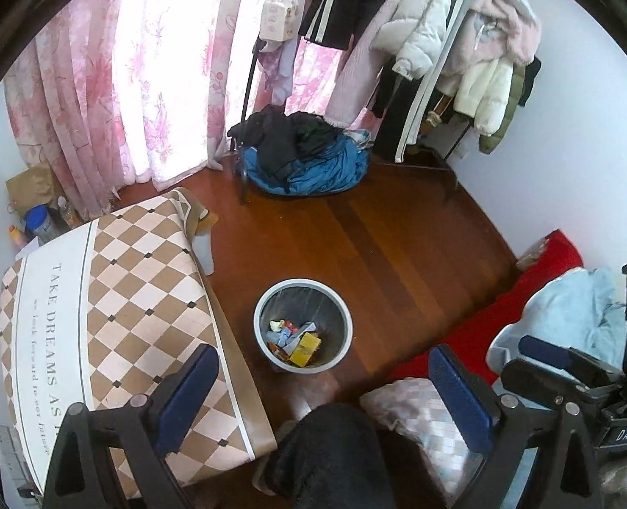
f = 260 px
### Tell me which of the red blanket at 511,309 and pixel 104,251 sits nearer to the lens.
pixel 104,251

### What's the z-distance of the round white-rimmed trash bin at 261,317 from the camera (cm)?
62.0 centimeters

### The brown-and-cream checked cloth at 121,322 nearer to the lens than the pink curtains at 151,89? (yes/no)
yes

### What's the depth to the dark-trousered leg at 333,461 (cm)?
28.6 centimeters

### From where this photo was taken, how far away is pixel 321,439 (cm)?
31.8 centimeters

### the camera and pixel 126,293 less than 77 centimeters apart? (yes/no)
yes

